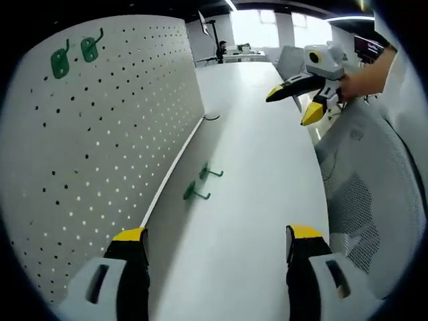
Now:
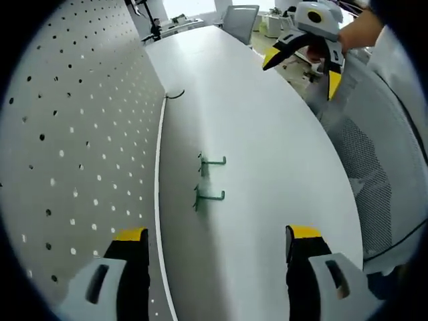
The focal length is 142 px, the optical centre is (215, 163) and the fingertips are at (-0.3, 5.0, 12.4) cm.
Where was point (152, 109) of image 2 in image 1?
[186, 123]
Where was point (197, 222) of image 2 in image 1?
[182, 207]
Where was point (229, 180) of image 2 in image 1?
[219, 188]
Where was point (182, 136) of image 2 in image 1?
[201, 149]
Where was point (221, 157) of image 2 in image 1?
[219, 171]
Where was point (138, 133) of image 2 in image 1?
[165, 141]
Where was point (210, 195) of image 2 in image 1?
[199, 193]
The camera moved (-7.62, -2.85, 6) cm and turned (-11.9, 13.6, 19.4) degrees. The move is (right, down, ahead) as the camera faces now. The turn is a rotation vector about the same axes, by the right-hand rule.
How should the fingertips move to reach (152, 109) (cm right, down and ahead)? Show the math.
Match in image 1: (186, 123)
Lens distortion: too large to triangulate
Estimated depth ≈ 26.6 cm
Right of the camera ≈ -13.7 cm
Down from the camera ≈ -11.7 cm
Offset = (right, down, depth) − fingertips = (-13.7, -11.7, 26.6) − (-0.3, 5.0, 12.4) = (-13.4, -16.7, 14.2) cm
Between the fingers? no
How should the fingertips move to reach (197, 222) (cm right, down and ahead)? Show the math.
Match in image 1: (182, 207)
Lens distortion: small
With the camera's turn undone = (182, 207) rotated by (11.9, -13.6, -19.4) degrees = (160, 193)
Disparity in x = 160 − 197 = -37 px
Pixels from centre = 160 − 215 = -55 px
Depth = (focal length × move right − pixels from centre × move ahead) ÷ disparity = (142 × (-7.62) − (-55) × 6) ÷ (-37) = (-1082.04 − (-330)) ÷ (-37) = -752.04 ÷ (-37) = 20.3 cm
Right of the camera ≈ -2.8 cm
Down from the camera ≈ 9.0 cm
Offset = (right, down, depth) − fingertips = (-2.8, 9.0, 20.3) − (-0.3, 5.0, 12.4) = (-2.5, 4.0, 7.9) cm
Between the fingers? no
